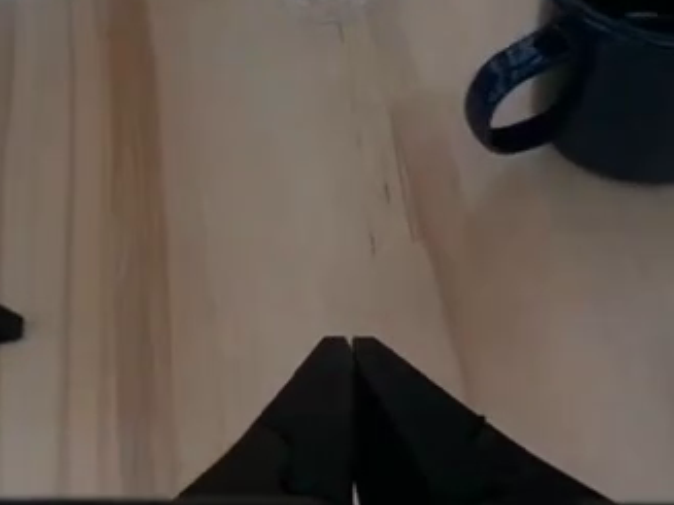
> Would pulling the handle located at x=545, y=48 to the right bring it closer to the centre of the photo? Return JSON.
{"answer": "no"}
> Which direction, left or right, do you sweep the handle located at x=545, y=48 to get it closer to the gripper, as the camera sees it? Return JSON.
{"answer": "left"}
